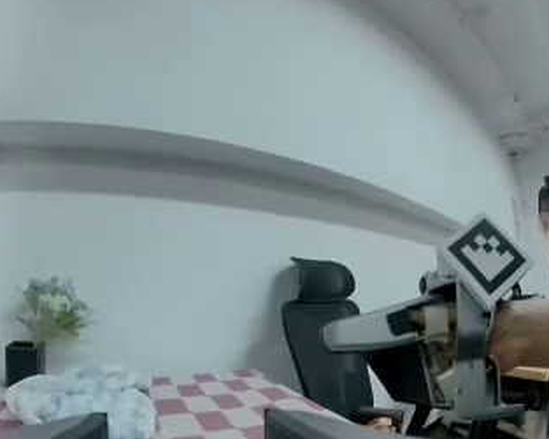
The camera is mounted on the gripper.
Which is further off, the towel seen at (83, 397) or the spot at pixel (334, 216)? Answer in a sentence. Checking the towel seen at (83, 397) against the spot at pixel (334, 216), the farther from the camera turns out to be the spot at pixel (334, 216).
